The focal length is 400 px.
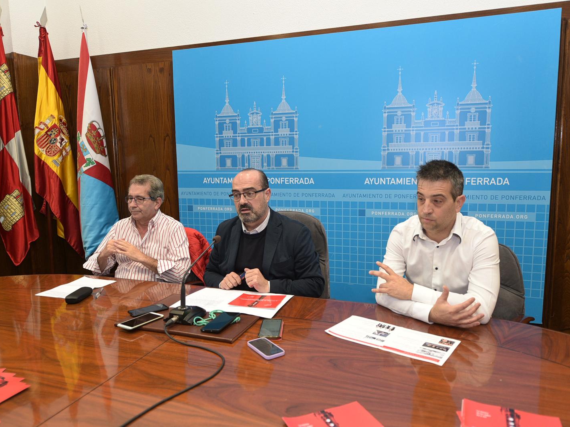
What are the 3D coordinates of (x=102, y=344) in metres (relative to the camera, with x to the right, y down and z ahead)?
(-0.58, 0.42, 1.27)

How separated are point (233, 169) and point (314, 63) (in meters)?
1.07

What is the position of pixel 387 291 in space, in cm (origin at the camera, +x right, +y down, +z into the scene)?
(38, 29, 147)

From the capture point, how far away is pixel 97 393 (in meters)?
0.99

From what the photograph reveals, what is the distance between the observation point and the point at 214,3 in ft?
11.1

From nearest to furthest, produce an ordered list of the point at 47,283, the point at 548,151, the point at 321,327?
the point at 321,327
the point at 47,283
the point at 548,151

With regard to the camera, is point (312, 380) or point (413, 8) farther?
point (413, 8)

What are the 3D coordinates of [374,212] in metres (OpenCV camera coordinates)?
(0.69, -0.01, 3.07)

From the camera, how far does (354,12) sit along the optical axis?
304 centimetres

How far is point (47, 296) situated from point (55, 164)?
2.16m

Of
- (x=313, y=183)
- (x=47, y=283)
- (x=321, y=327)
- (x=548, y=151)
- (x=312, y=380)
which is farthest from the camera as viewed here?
(x=313, y=183)

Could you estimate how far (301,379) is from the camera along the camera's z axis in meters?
1.03

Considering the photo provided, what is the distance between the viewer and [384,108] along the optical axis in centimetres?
297

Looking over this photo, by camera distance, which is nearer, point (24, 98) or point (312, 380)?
point (312, 380)

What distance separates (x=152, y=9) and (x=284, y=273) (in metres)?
2.86

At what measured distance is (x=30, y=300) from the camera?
5.65 ft

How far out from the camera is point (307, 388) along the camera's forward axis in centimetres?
99

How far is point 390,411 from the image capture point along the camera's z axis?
35.3 inches

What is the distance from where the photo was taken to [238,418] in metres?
0.89

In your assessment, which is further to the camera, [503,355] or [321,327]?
[321,327]

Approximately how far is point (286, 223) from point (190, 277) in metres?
0.79

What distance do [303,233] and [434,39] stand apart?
1.78 metres

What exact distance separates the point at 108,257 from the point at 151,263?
0.31 m
